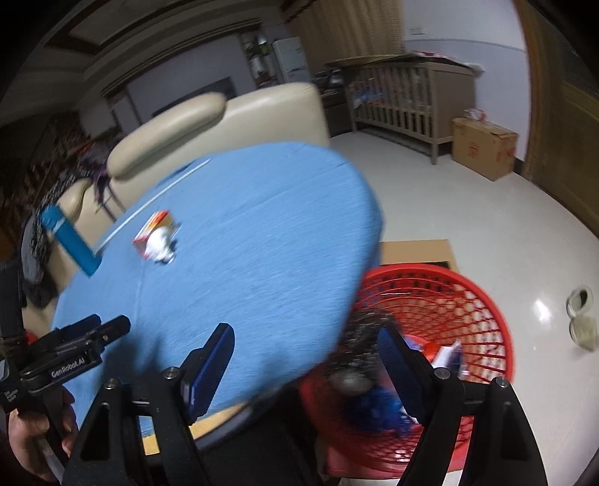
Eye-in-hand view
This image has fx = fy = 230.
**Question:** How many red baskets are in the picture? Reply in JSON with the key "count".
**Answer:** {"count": 1}

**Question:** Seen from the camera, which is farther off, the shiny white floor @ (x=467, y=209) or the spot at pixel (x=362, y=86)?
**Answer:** The spot at pixel (x=362, y=86).

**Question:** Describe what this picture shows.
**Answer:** A room with a blue-covered table holding a few small items, a red plastic basket with things in it, a cream sofa, and a wooden crib near the far wall, with black gripper parts in the foreground.

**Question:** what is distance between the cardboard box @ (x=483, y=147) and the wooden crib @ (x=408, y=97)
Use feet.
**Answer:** Approx. 2.3 feet.

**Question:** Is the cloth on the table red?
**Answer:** No, the cloth on the table is blue.

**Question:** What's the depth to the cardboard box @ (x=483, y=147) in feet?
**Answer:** Approx. 3.7 feet.

